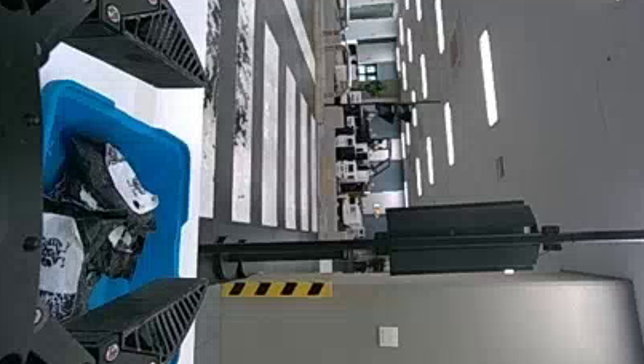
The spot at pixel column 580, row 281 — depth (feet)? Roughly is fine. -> Around 7 feet.
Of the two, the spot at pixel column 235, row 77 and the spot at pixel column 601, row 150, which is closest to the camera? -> The closer one is the spot at pixel column 601, row 150.
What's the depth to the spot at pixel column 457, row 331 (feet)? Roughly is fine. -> 7 feet, roughly.
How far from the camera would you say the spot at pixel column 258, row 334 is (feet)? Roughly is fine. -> The spot at pixel column 258, row 334 sits about 8 feet away.
